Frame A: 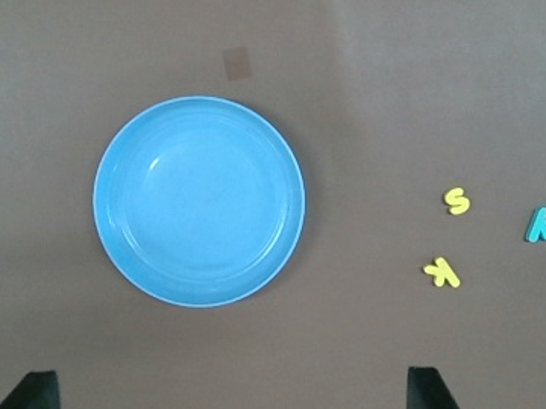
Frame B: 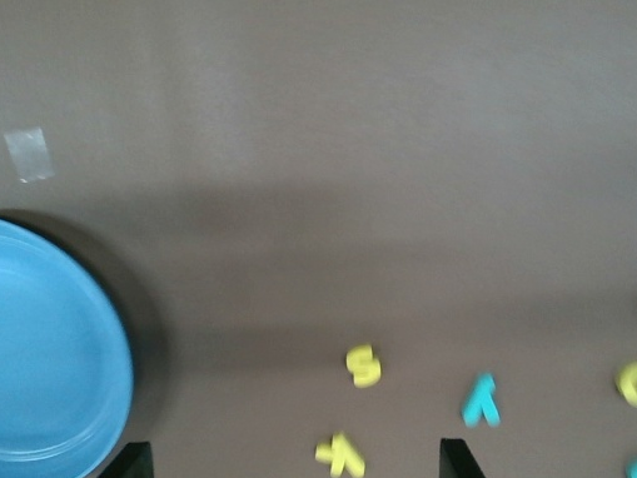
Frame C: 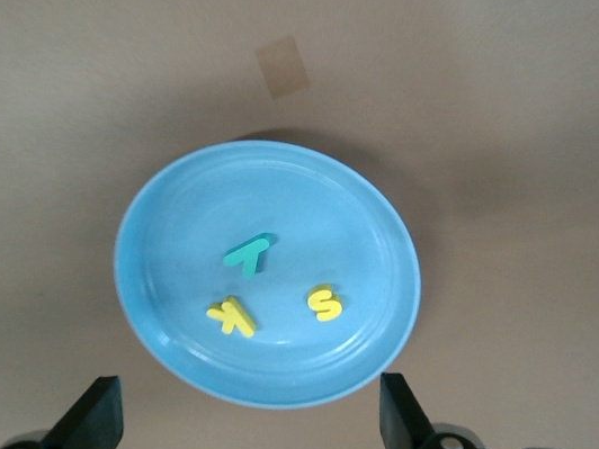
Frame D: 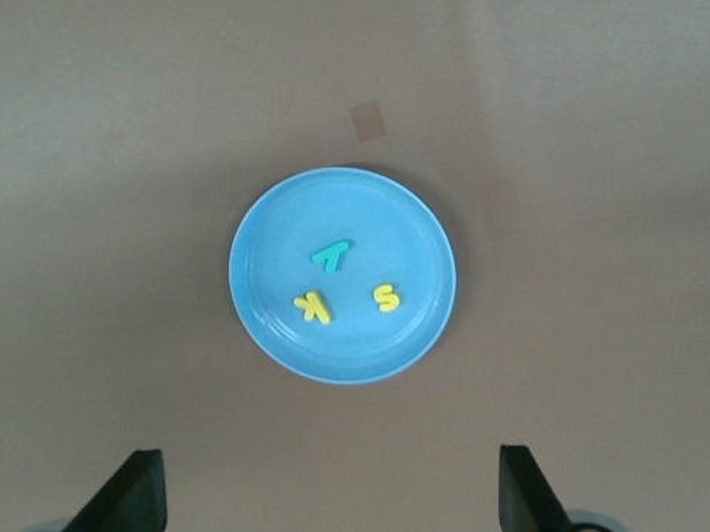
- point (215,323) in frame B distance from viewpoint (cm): 32
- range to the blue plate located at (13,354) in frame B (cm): 33
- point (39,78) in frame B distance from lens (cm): 30
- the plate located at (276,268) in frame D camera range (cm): 51
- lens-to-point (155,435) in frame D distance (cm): 59
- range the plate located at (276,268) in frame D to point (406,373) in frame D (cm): 16
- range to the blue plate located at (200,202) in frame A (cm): 57
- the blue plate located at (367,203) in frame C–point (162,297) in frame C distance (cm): 16
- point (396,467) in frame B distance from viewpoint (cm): 33
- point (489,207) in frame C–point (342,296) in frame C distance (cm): 11
